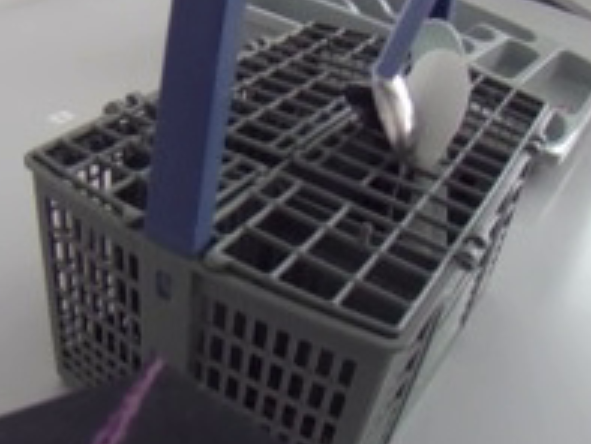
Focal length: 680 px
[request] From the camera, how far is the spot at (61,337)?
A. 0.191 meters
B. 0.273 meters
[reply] B
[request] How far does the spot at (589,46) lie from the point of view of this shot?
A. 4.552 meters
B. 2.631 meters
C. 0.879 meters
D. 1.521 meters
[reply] C
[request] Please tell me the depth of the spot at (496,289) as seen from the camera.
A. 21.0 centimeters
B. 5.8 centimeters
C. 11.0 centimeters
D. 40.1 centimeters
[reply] D
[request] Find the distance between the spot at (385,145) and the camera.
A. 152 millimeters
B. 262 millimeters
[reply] B
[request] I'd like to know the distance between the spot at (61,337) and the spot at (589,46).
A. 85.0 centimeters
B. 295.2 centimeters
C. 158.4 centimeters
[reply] A
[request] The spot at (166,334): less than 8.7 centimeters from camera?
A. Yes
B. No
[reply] B
